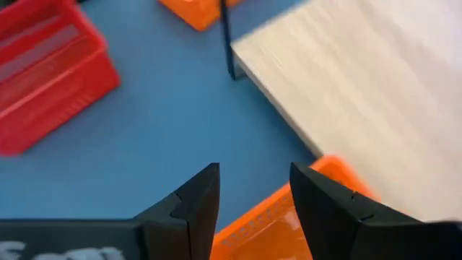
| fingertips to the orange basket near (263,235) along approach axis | 0.04 metres |
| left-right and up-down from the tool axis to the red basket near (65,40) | 0.20 metres to the left; 0.06 metres up |
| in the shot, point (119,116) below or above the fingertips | above |
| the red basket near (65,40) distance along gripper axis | 0.18 metres |
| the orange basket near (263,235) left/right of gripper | right |
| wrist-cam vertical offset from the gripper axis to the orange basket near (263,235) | 0.08 metres down |
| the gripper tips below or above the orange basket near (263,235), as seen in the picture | above |
